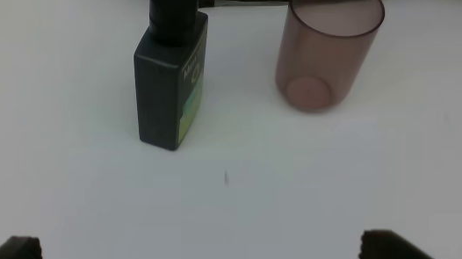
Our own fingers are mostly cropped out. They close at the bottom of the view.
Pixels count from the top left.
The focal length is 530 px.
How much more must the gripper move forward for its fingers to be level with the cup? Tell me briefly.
Close to 27 centimetres.

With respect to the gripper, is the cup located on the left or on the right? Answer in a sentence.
I'd say right.

